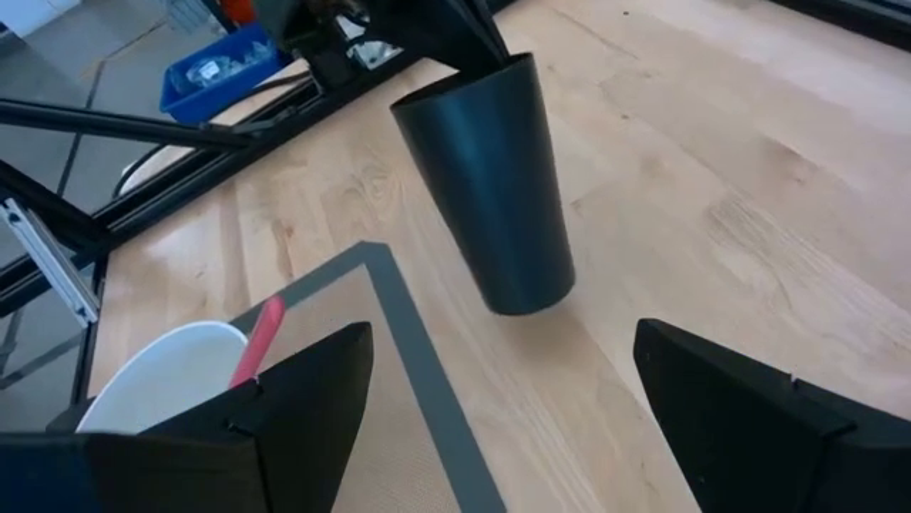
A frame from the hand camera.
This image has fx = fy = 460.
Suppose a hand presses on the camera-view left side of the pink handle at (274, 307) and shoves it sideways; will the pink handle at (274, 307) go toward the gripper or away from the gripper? toward the gripper
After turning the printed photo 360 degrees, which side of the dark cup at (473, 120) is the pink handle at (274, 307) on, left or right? left
